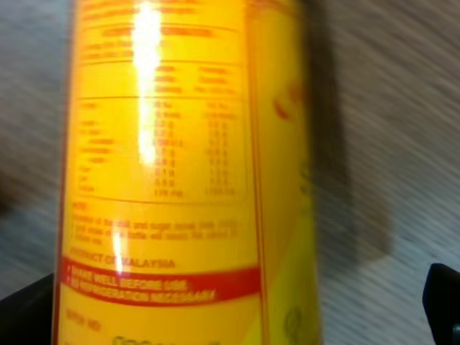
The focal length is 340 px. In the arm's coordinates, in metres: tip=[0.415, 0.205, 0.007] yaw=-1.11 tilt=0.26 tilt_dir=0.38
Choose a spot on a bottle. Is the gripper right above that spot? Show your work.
Bottle: pixel (186, 271)
Going straight down, the gripper lands at: (258, 249)
Offset right in the picture: about -0.012 m
Offset up in the picture: about 0.023 m, ignoring height (the point only appears below the landing spot because of the viewpoint)
Picture right, in the arm's axes = (cos(yaw), sin(yaw)) = (cos(-1.11), sin(-1.11)) = (0.445, -0.896)
Picture up, in the arm's axes = (-sin(yaw), cos(yaw)) = (0.896, 0.445)
Move = offset right * picture right + offset up * picture up = -0.012 * (0.445, -0.896) + 0.023 * (0.896, 0.445) = (0.015, 0.021) m
New position = tip + move = (0.415, 0.205) + (0.015, 0.021) = (0.430, 0.226) m
Distance to move = sqrt(0.015^2 + 0.021^2) = 0.026 m
Lined up (within 0.02 m)? 0.026 >= 0.02, so no
